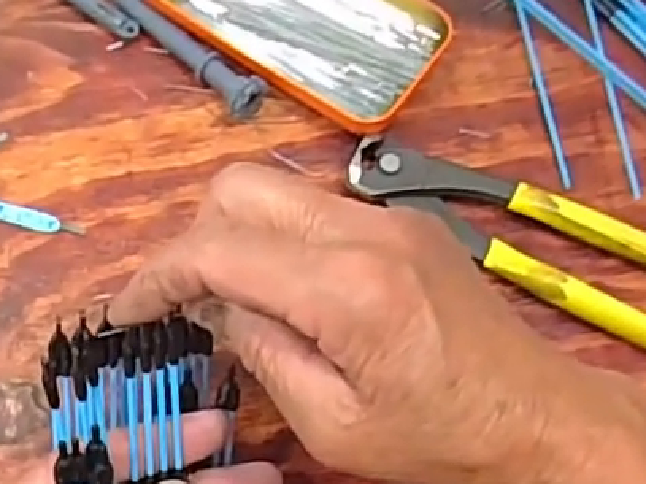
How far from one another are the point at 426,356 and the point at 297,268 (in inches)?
1.66

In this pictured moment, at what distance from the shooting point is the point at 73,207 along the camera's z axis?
15.98 inches

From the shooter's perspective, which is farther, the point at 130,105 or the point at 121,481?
the point at 130,105

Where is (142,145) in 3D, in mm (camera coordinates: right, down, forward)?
(-87, -46, 423)

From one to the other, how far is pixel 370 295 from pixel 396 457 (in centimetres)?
4.7

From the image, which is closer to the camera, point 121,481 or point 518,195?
point 121,481

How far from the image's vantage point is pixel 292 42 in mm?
459

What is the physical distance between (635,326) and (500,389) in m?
0.166

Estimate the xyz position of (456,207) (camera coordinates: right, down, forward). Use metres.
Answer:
(0.058, -0.015, 0.421)

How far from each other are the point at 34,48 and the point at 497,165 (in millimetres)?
231

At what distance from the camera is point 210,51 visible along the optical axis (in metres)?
0.437

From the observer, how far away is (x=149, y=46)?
44.3cm

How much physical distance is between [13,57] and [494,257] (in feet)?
0.815

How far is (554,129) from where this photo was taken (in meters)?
0.448

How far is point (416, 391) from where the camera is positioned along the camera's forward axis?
0.247 meters

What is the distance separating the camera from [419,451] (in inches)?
9.95

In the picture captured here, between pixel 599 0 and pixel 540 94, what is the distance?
0.063m

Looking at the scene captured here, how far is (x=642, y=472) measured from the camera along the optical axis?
0.259 metres

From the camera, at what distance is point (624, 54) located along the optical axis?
1.532 feet

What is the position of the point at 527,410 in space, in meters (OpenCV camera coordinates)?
(0.056, 0.047, 0.255)
